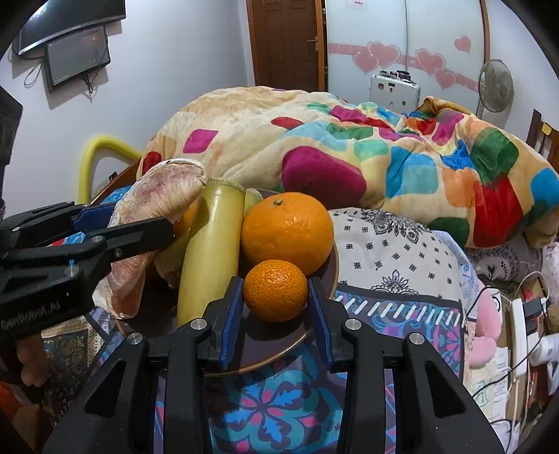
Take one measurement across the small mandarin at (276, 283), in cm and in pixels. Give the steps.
Physical span ≈ 3.4 cm
Edges: (273, 322), (278, 259)
Apparent span = √((278 - 273)² + (322 - 259)²) = 63 px
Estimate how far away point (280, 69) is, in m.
2.009
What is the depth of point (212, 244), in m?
0.126
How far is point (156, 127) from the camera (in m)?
1.258
